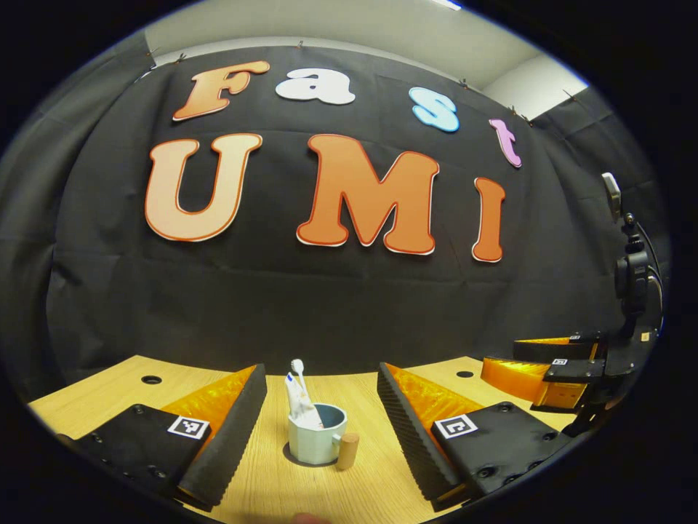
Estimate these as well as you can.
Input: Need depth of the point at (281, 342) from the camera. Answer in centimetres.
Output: Roughly 54.0 centimetres.
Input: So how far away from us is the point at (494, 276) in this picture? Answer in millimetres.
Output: It's about 713 millimetres away.
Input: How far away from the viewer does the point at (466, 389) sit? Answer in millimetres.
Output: 478 millimetres or so.
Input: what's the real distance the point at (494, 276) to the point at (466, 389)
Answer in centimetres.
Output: Around 44.7 centimetres.
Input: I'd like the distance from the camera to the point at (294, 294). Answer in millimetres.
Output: About 540 millimetres from the camera.
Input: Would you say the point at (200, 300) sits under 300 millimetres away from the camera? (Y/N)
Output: N
